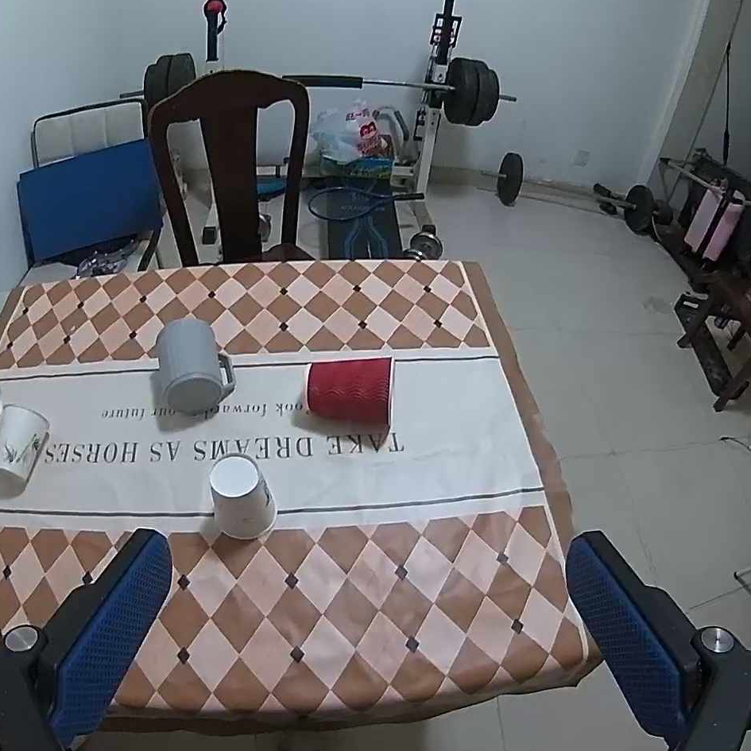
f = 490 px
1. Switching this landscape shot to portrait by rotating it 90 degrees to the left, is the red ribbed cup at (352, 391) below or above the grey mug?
Above
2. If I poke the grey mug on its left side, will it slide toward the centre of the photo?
Yes
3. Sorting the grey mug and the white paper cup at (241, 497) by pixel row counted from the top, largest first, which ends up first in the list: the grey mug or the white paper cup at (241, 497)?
The white paper cup
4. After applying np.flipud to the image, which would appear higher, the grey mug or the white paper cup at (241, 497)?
The white paper cup
